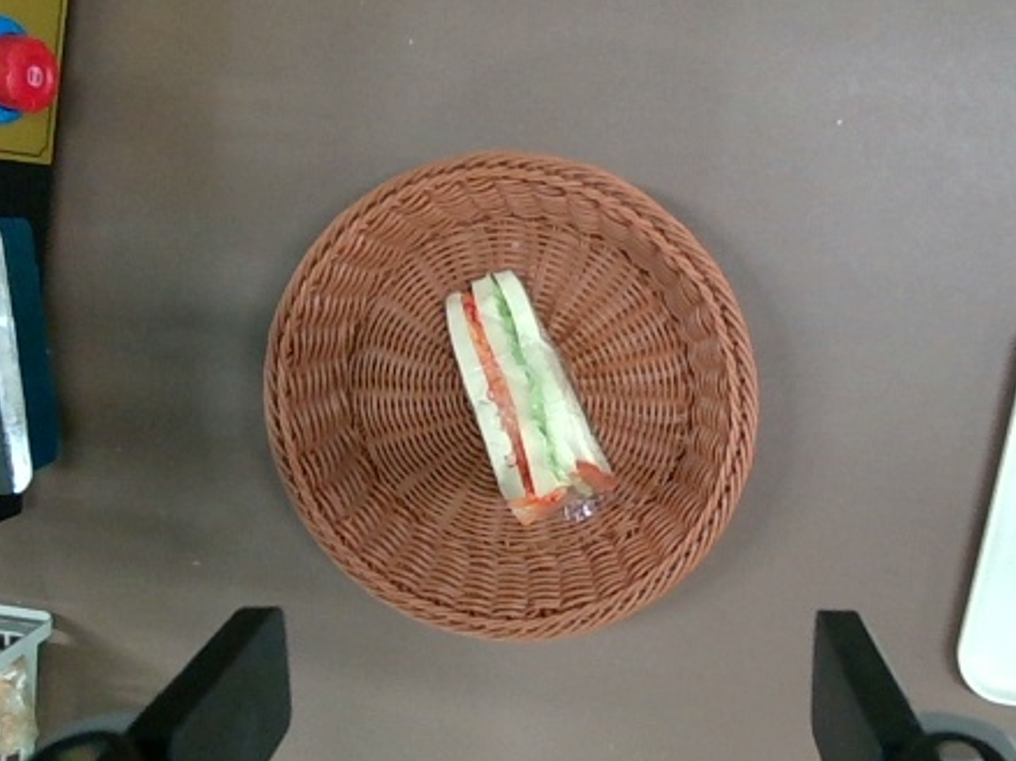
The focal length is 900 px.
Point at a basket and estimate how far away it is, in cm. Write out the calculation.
Location: (378, 530)
Opposite edges: (264, 396), (755, 396)
Apparent size = 755 - 264 = 491 px
Physical size ~ 29.2 cm
Depth = focal length * physical size / apparent size = 900 * 29.2 / 491 = 53.5 cm
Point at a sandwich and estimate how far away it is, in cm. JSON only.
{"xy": [521, 396], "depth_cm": 49.9}
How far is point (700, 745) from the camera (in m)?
0.603
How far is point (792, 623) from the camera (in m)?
0.587
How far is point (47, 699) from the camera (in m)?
0.622
